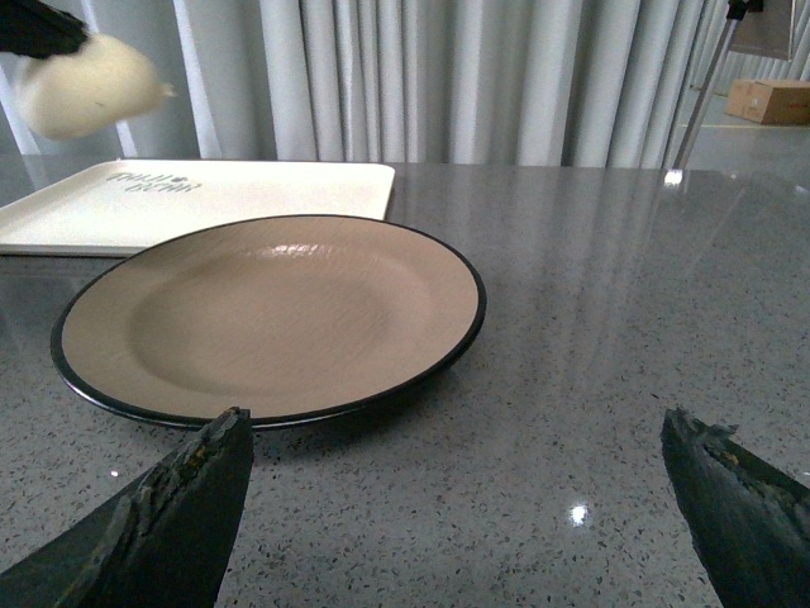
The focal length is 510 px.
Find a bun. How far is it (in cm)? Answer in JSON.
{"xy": [87, 86], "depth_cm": 26.5}
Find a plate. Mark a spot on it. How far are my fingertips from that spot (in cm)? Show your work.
Where the fingertips would meet: pixel (445, 423), depth ≈ 10.0 cm
Plate: pixel (272, 310), depth ≈ 31.8 cm
Ahead = object depth − fingertip depth = 31.8 − 10.0 = 21.8 cm
Right of the fingertips ≈ -9.2 cm
Down from the fingertips ≈ -2.2 cm
Distance = √(ahead² + right² + down²) = √(21.8² + (-9.2)² + (-2.2)²) = 23.8 cm
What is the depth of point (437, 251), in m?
0.328
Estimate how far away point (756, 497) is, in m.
0.075
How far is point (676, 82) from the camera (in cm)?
63.6
